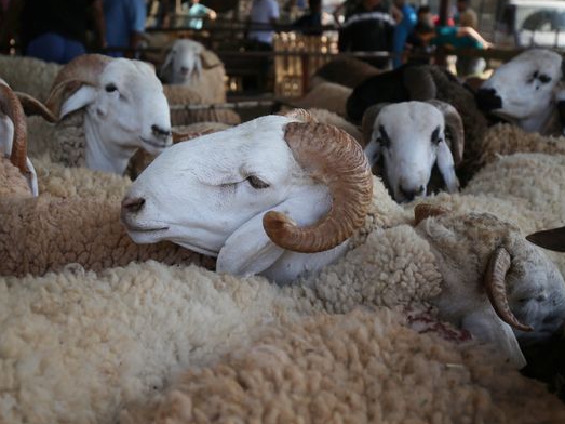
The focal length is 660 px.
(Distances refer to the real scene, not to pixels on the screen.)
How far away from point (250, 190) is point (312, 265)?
33 cm

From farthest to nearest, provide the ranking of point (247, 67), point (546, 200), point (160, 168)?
point (247, 67) → point (546, 200) → point (160, 168)

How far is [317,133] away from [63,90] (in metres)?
2.13

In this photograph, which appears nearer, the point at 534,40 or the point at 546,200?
the point at 546,200

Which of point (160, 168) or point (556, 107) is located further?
point (556, 107)

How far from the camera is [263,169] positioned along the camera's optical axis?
202 centimetres

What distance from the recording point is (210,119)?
529 centimetres

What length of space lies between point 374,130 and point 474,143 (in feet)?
2.48

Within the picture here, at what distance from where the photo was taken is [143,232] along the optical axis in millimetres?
2036

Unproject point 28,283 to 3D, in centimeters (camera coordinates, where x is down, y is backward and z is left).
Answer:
(19, -178, 69)

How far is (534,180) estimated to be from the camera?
3222 mm

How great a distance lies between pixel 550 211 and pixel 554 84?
2112mm

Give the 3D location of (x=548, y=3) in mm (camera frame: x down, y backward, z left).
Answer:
(-3127, -10041, -3994)

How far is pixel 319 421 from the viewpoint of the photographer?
54.2 inches

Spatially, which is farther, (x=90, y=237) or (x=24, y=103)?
(x=24, y=103)

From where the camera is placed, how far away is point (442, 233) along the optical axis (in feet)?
6.71

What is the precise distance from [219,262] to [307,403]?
758mm

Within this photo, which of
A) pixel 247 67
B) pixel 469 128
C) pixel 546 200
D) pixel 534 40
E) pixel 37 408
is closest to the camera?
pixel 37 408

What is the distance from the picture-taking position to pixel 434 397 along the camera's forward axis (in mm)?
1490

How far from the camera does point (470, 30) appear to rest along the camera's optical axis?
414 inches

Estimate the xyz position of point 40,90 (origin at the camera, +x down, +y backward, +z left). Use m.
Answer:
(-0.98, -5.34, 1.96)

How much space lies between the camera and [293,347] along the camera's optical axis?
1.60m

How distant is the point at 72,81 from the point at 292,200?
205cm
